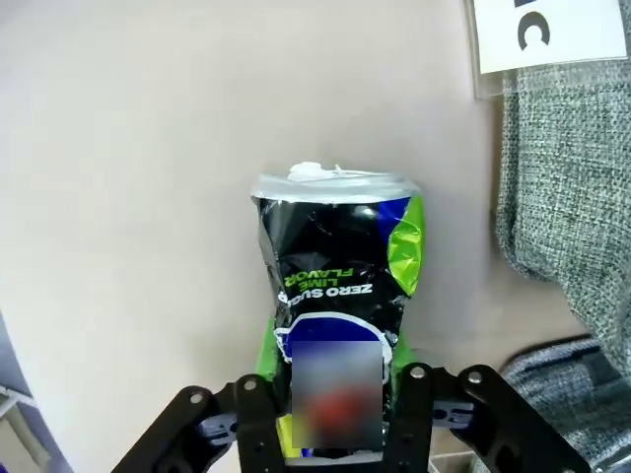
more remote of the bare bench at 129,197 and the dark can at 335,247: The bare bench.
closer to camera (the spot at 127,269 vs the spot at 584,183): The spot at 584,183.
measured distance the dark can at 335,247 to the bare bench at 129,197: 11.0 centimetres.
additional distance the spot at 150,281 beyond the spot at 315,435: 5.0 centimetres.
